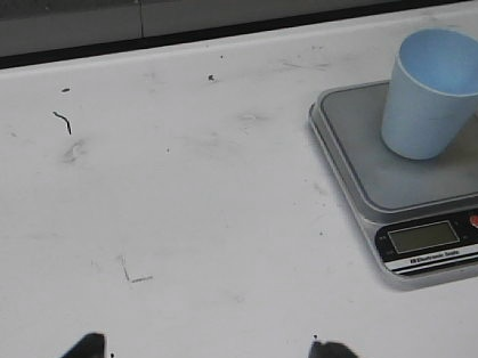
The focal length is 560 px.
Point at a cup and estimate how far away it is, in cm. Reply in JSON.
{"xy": [445, 71], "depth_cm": 45.2}
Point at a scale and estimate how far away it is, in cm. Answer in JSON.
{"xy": [448, 217], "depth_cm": 46.4}
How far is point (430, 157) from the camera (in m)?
0.474
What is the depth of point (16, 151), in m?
0.514
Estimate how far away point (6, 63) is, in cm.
57.8
